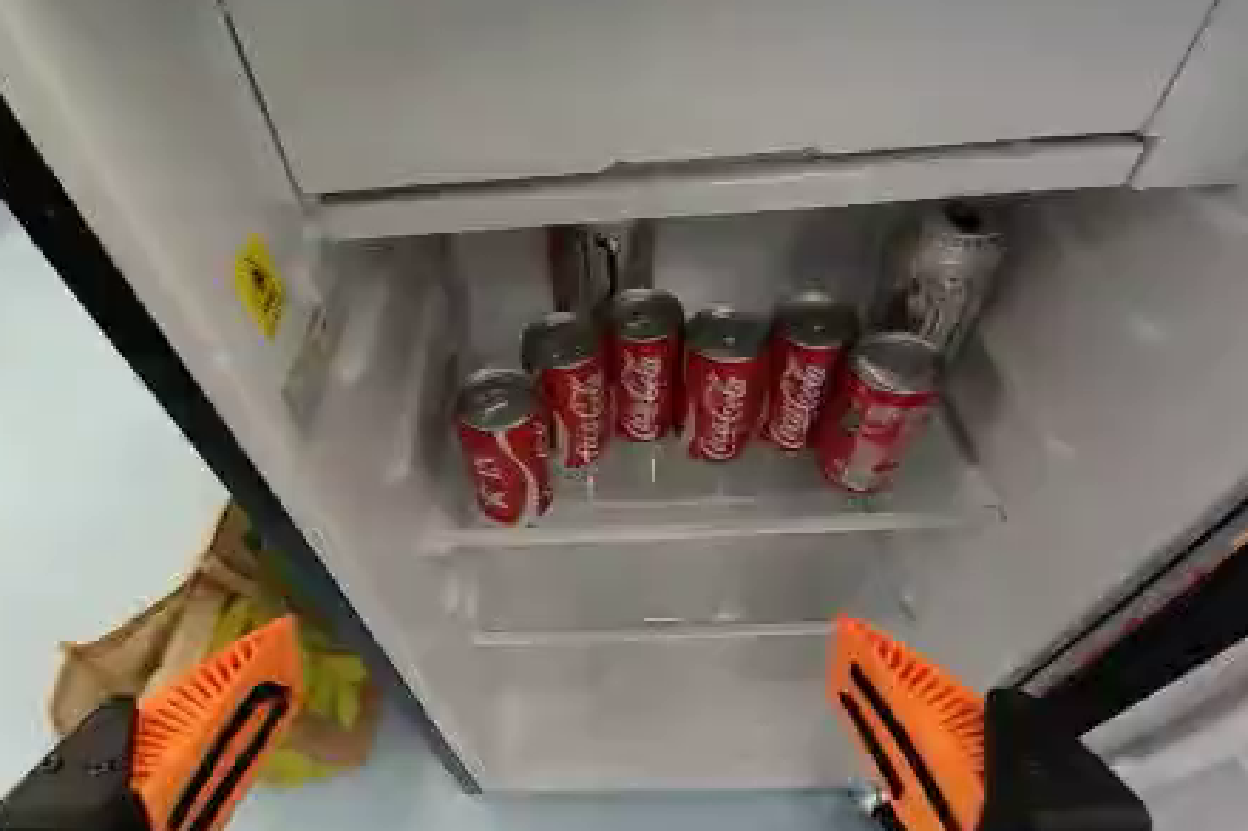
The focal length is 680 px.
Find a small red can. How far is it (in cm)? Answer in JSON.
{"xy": [721, 361], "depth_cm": 42.3}
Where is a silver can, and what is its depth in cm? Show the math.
Pixel: (943, 262)
Edge pixels: (892, 252), (988, 294)
Span in the image = √((988 - 892)² + (294 - 252)²) = 105 px
Actual span ≈ 6.3 cm
Depth = focal length × actual span / span in the image = 680 × 6.3 / 105 = 40.8 cm
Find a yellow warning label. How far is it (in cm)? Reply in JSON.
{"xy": [256, 276], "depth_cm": 26.2}
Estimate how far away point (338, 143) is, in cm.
25.7
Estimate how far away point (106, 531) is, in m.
1.002
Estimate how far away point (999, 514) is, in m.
0.452
